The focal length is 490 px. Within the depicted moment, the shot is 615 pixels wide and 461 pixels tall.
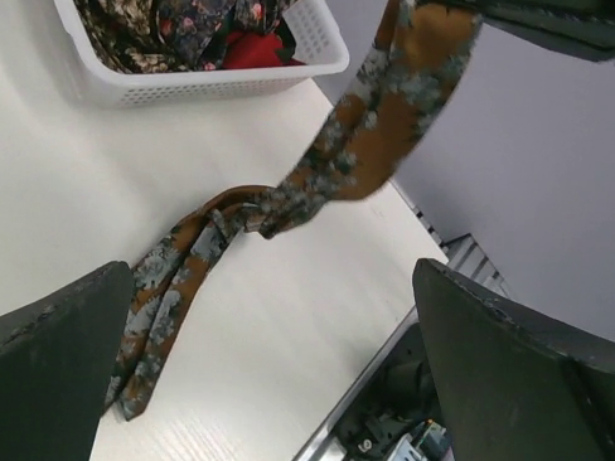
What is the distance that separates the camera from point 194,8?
0.540 m

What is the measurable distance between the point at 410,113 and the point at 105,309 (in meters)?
0.155

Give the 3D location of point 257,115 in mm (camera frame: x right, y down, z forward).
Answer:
(-67, -155, 651)

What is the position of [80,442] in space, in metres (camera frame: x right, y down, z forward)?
(-0.052, 0.049, 0.111)

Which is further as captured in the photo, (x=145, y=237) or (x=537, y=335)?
(x=145, y=237)

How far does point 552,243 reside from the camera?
0.742m

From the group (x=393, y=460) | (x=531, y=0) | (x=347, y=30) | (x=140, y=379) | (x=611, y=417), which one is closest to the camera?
(x=611, y=417)

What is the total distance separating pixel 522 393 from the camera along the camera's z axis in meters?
0.090

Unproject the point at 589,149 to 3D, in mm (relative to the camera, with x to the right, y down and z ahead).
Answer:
(358, -105, 644)

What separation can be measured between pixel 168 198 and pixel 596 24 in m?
0.438

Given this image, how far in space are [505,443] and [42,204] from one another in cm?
46.5

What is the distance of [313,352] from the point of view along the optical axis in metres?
0.569

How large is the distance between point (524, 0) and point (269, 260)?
434 mm

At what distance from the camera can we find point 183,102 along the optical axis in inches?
23.08

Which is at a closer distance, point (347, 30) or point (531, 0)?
point (531, 0)

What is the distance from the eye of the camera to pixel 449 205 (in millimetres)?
809

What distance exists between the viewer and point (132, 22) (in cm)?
50.5

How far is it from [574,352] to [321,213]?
22.50 inches

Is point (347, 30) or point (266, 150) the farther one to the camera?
point (347, 30)

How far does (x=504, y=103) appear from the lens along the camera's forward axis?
0.673 m

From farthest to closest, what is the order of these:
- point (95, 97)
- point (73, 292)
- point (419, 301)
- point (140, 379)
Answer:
point (95, 97) → point (140, 379) → point (419, 301) → point (73, 292)

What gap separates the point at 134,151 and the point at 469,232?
0.541 m

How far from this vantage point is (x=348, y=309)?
62.0 cm
